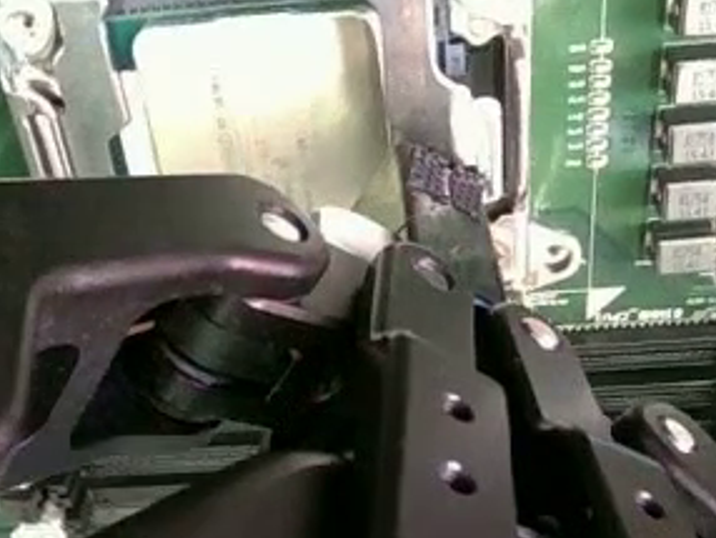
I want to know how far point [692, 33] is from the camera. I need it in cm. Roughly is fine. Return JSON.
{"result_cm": 16}
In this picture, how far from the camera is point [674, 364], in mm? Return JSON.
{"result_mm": 192}
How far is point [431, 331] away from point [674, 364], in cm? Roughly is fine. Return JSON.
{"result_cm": 9}
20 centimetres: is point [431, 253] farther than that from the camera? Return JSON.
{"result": false}
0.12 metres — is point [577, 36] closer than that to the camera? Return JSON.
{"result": false}
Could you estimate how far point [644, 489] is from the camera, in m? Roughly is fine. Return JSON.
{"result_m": 0.10}
